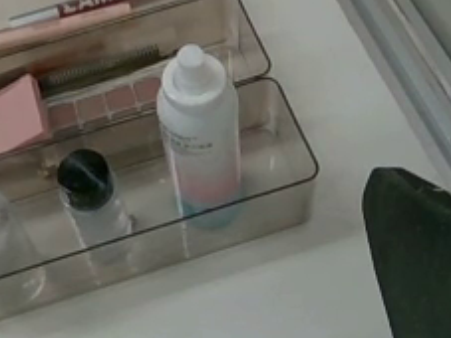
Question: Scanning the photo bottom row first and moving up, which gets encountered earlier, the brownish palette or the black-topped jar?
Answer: The black-topped jar.

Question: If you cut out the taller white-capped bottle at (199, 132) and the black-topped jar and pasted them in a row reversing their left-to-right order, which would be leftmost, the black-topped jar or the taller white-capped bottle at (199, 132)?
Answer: The taller white-capped bottle.

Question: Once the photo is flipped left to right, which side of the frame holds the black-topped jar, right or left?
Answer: Right.

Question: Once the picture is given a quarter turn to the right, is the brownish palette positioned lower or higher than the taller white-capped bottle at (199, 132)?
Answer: Higher.

